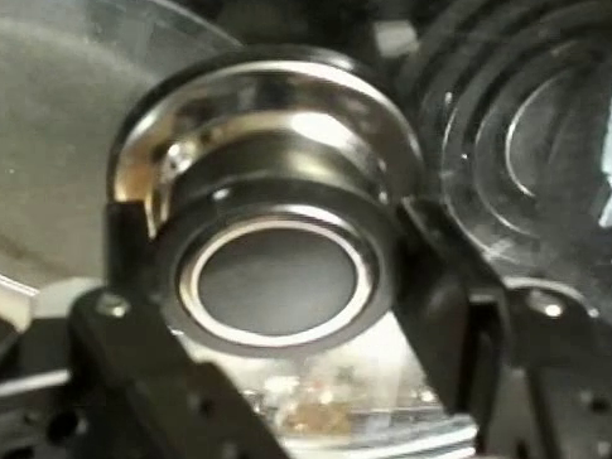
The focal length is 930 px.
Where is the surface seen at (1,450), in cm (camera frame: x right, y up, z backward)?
(-3.8, -2.8, -11.3)

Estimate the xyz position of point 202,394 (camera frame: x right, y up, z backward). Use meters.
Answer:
(-0.011, -0.018, -0.099)

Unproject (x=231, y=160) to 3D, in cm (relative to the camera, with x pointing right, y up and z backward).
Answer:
(-1.4, 1.2, -16.8)

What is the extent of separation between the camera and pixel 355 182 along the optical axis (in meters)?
0.17

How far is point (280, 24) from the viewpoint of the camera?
0.958 ft

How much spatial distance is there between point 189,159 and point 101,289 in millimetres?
51

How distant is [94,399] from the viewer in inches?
4.46

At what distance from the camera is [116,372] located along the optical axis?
0.10m

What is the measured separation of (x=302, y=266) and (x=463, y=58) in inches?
6.99

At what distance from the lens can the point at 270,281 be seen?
0.17 metres

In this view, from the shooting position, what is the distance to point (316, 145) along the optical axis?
17.3cm

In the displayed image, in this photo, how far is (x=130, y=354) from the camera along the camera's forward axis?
0.362ft

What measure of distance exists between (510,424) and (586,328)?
0.02 metres

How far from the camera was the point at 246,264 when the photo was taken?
0.544 feet

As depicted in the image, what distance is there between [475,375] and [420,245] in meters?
0.03

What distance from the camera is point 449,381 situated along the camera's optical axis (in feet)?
0.49
